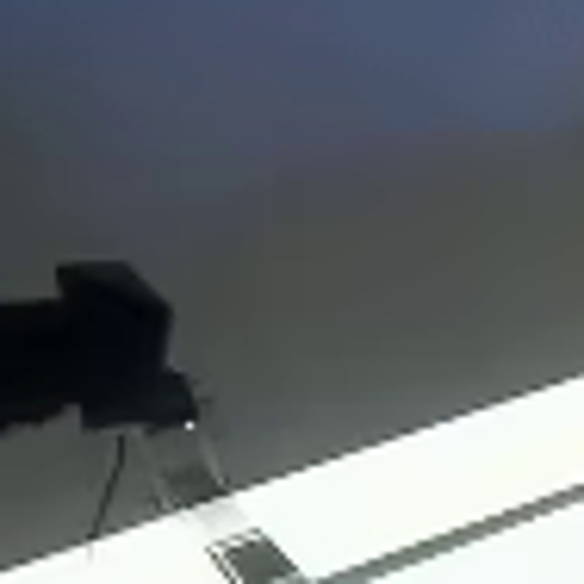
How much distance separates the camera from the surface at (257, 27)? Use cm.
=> The surface at (257, 27) appears at a camera distance of 31.4 cm.
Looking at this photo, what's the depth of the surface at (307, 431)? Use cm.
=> The estimated depth of the surface at (307, 431) from the camera is 32.6 cm.
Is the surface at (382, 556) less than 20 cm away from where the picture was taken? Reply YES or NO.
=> NO
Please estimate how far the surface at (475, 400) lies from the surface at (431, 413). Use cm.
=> From the surface at (475, 400) to the surface at (431, 413) it is 1.1 cm.
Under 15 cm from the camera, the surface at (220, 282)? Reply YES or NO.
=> NO
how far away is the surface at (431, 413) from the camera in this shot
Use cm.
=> From where the picture was taken, the surface at (431, 413) is about 33.4 cm away.
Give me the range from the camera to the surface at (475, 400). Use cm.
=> The image puts the surface at (475, 400) at a depth of 33.7 cm.
